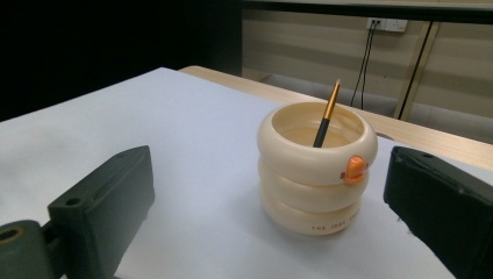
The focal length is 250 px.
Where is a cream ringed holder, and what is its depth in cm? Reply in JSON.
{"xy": [316, 166], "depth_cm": 18.5}
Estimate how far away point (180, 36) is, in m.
1.06
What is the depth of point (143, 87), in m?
0.56
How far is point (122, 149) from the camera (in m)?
0.37
